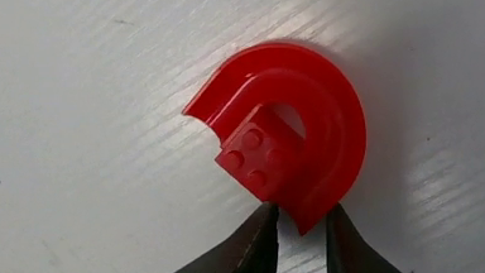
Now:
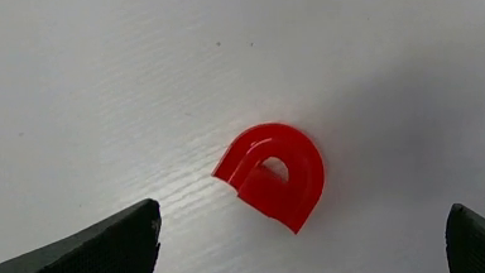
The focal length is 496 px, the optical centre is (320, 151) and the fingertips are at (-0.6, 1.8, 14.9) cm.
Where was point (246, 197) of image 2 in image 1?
[232, 168]
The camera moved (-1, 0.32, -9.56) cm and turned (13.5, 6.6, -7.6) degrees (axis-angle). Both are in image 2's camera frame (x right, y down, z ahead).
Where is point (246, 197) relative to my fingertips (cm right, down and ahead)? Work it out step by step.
In image 1: (232, 168)
Lens distortion: small
Without the rotation = (232, 168) rotated by (-13.5, -6.6, 7.6) degrees = (158, 273)
Disparity in x = 158 - 246 = -88 px
Pixels from centre = 158 - 320 = -162 px
Depth = (focal length · move right - pixels from centre · move ahead) / disparity = (496 · (-1) - (-162) · (-9.56)) / (-88) = (-496 - 1548.72) / (-88) = -2044.72 / (-88) = 23.2 cm
Right of the camera = (x - centre x) · depth / focal length = (246 - 320) · 23.2 / 496 = -3.5 cm
Down from the camera = (y - centre y) · depth / focal length = (197 - 151) · 23.2 / 496 = 2.2 cm
From the fingertips = (right, down, depth) - fingertips = (-3.5, 2.2, 23.2) - (-0.6, 1.8, 14.9) = (-2.9, 0.4, 8.3) cm
Between the fingers? no
